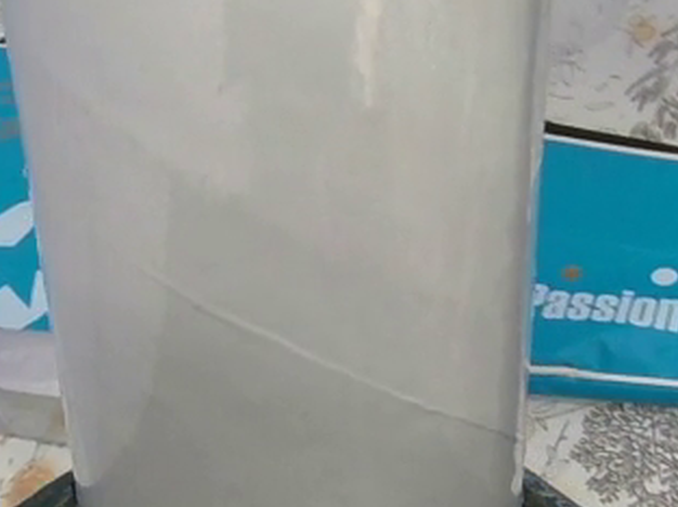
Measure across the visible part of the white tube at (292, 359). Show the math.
True span ≈ 5.2 cm
Opposite edges: (59, 359), (523, 359)
Apparent span = 523 − 59 = 464 px
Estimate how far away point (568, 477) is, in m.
0.347
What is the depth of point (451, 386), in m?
0.086
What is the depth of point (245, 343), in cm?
8.0
